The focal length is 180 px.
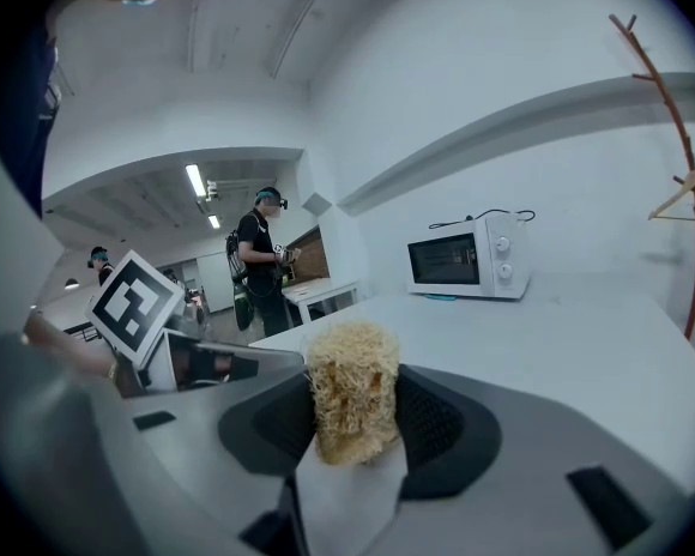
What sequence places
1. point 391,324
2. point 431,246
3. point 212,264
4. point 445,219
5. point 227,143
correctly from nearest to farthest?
1. point 391,324
2. point 431,246
3. point 445,219
4. point 227,143
5. point 212,264

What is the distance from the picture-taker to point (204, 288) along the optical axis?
476.0 cm

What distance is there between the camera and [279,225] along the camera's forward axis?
366.4cm

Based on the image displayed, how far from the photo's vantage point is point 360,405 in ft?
0.289

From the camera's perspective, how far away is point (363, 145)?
1181 millimetres

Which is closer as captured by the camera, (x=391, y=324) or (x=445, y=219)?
(x=391, y=324)

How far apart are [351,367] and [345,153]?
1699 mm

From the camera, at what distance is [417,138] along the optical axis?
0.828 m

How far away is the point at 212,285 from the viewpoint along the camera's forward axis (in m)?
4.891

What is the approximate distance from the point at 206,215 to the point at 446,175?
5304 millimetres

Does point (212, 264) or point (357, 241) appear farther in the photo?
point (212, 264)

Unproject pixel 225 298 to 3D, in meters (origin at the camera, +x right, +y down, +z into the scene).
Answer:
(-3.822, 0.661, 5.104)

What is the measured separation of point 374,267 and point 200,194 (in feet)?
12.352

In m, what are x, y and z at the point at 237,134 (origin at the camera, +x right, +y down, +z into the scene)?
(-1.009, -1.291, 1.247)

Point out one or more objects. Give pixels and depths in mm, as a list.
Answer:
- scrubber (352, 374): 91 mm

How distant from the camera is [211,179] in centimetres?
295.2

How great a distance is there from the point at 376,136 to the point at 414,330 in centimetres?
128.4

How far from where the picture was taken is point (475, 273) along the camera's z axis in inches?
19.20
